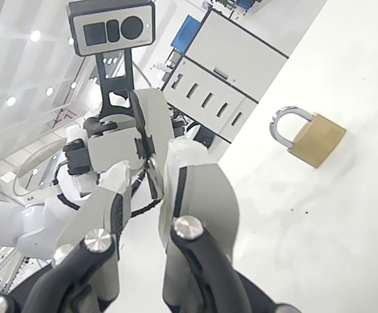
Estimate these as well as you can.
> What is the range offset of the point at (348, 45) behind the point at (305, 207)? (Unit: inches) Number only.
4.1
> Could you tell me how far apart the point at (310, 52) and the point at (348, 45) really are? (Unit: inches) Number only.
4.0
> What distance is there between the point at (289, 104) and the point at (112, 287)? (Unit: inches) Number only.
16.2
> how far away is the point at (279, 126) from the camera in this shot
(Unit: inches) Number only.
16.8
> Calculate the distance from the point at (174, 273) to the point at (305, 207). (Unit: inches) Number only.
8.5
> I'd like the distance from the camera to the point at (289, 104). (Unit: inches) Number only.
17.5
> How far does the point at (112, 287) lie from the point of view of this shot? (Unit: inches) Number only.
3.4
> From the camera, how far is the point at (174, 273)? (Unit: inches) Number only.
3.4
